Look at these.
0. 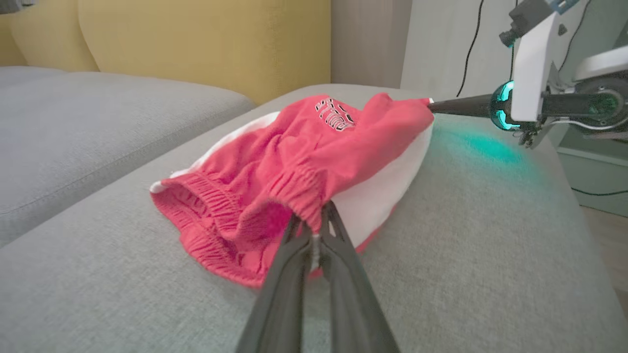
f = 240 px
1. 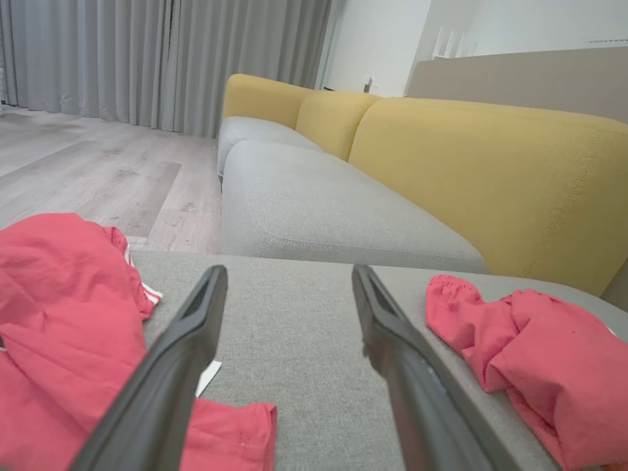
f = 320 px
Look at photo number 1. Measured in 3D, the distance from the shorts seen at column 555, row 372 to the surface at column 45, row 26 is 3959 mm.
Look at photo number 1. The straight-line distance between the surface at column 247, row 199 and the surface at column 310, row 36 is 3167 mm.
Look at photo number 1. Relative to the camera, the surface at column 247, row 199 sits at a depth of 740 mm.
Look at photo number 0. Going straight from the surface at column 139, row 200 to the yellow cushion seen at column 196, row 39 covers 650 mm.
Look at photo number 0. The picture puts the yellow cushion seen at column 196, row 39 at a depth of 675 mm.
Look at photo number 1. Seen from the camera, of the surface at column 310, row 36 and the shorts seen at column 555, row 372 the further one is the surface at column 310, row 36.
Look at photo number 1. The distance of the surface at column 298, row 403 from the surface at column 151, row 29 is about 3648 mm.
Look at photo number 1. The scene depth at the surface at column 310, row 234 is 608 mm.
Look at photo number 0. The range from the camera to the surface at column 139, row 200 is 226 mm.
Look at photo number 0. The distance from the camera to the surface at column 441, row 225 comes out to 186 mm.
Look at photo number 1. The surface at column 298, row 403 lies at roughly 205 mm from the camera.
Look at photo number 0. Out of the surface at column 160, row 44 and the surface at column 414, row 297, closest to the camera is the surface at column 414, row 297.
